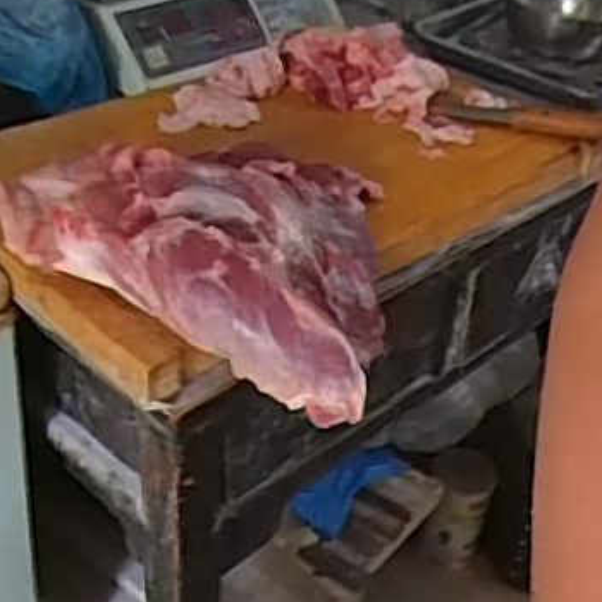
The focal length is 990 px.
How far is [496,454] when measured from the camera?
5.482 ft

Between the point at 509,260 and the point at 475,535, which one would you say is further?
the point at 475,535

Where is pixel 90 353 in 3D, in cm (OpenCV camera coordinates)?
(-15.8, 3.9, 74.8)

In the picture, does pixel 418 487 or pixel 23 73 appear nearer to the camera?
pixel 23 73

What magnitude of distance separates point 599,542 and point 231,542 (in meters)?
0.646

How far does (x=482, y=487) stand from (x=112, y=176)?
3.632ft

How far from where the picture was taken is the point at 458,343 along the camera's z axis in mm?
1074

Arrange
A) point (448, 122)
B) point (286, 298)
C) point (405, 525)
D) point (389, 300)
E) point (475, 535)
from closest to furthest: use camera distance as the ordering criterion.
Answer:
1. point (286, 298)
2. point (389, 300)
3. point (448, 122)
4. point (405, 525)
5. point (475, 535)

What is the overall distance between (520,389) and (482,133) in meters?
0.641

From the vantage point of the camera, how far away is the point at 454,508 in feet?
5.509

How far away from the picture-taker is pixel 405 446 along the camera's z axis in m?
1.497

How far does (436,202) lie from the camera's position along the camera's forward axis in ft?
3.084

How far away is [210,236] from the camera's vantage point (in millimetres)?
709

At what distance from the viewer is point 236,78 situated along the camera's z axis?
1.073 metres

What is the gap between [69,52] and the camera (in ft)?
3.345

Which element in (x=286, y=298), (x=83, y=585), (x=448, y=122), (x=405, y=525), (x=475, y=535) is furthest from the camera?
(x=475, y=535)

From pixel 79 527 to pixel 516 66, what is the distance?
819 mm

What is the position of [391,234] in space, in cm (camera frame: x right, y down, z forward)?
(8.1, -5.9, 88.4)

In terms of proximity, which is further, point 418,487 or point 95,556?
point 418,487

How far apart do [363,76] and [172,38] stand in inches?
8.76

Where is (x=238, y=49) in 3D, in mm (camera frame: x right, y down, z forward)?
(-75, -302, 1195)

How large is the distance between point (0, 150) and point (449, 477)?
0.996 metres

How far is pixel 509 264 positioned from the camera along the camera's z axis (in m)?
1.081
